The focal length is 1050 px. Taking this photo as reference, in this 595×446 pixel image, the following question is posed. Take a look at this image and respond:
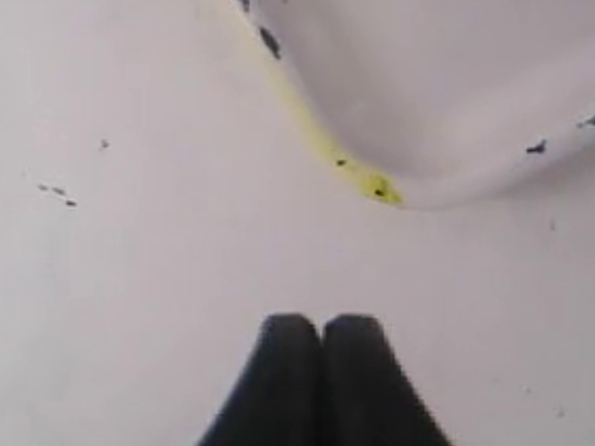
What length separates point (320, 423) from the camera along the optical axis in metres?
0.100

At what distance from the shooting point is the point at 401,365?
0.247 metres

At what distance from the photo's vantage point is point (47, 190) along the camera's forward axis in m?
0.240

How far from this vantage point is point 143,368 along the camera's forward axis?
0.249 meters

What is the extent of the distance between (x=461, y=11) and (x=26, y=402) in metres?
0.134

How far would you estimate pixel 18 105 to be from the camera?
236 millimetres

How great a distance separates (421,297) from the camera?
0.243 meters

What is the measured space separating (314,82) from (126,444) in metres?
0.097

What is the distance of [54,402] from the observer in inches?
9.88

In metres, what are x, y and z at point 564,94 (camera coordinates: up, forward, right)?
(0.028, 0.224, 0.057)

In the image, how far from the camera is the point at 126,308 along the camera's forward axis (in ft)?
0.805

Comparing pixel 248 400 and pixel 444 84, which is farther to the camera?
pixel 444 84

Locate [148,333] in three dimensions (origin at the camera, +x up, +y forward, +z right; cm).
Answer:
(-2.5, 24.7, -3.4)

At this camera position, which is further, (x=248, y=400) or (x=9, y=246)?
(x=9, y=246)

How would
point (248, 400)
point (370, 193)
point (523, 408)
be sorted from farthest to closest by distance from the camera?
point (523, 408) → point (370, 193) → point (248, 400)

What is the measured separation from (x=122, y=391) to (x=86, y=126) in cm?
6.2

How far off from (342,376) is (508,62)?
0.145 m

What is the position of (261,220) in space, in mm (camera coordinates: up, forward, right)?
(1, 240, -8)

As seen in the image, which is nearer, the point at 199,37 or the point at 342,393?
the point at 342,393

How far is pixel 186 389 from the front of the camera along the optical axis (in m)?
0.249

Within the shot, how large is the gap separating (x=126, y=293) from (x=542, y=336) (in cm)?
9.6

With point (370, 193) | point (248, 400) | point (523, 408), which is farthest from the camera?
point (523, 408)

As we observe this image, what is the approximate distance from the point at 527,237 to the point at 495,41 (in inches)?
1.78
